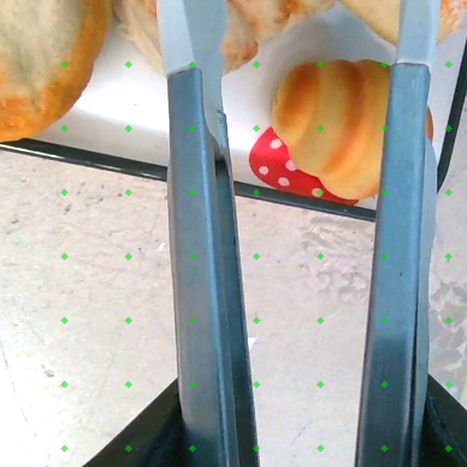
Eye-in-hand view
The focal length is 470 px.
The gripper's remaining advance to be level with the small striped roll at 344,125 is 145 mm.
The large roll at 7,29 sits 136 mm from the camera.
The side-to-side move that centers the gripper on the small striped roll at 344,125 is 19 mm to the right.
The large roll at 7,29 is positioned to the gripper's left.
